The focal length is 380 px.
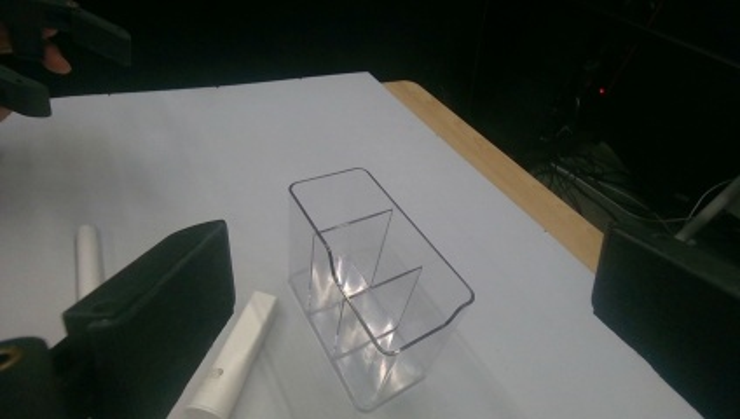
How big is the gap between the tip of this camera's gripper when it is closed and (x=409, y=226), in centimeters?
14.0

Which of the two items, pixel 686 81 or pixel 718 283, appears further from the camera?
pixel 686 81

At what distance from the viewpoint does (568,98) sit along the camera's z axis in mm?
1759

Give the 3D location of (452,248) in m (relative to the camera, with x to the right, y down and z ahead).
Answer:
(0.084, 0.040, 0.383)

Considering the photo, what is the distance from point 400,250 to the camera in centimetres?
26.3

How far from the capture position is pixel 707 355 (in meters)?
0.06

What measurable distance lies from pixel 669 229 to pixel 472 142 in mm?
1564

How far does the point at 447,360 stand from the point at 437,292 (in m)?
0.09

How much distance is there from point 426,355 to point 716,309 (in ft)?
0.64

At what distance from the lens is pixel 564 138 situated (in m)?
1.89

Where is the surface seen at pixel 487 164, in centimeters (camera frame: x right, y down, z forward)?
(16.6, -6.2, 53.4)

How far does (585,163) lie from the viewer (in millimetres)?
1964

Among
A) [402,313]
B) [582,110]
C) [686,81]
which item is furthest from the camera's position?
[582,110]

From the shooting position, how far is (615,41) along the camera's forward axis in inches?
69.79

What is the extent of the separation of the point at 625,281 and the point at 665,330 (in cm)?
1.1

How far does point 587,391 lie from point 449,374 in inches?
4.39

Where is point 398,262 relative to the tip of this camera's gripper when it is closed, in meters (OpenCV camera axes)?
(0.012, 0.031, 0.158)

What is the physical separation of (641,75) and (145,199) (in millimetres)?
2086

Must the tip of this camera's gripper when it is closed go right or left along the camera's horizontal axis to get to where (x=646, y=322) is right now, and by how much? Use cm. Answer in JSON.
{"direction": "right", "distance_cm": 4.5}

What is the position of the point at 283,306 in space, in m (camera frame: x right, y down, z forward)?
(-0.069, 0.078, 0.303)

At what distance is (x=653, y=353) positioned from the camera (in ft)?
0.24

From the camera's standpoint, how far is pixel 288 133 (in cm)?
48.3

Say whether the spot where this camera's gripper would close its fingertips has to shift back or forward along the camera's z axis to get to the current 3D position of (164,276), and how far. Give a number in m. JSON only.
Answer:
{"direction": "back", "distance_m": 0.048}

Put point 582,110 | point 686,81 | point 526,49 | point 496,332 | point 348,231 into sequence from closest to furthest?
1. point 348,231
2. point 496,332
3. point 526,49
4. point 686,81
5. point 582,110

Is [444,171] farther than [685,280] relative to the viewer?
Yes

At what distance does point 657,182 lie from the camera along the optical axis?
1730 mm

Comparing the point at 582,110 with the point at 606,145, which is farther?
the point at 606,145
